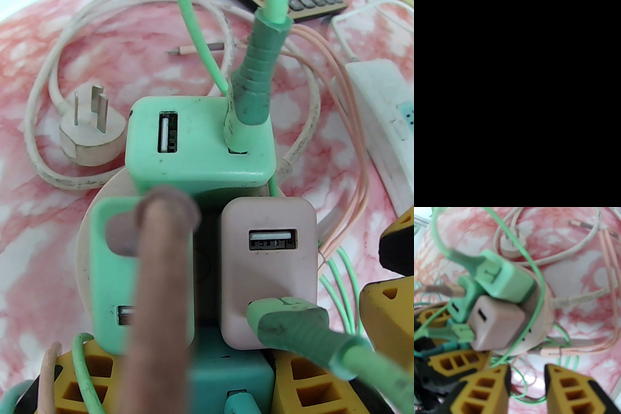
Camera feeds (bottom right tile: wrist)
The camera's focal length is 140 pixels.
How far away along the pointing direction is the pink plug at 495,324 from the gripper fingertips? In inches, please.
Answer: 0.6
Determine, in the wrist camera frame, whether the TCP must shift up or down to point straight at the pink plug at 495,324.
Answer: up
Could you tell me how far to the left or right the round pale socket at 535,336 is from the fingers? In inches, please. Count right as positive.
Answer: +0.2
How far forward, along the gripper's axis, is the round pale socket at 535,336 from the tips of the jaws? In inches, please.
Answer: 1.3
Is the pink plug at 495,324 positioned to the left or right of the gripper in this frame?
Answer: left
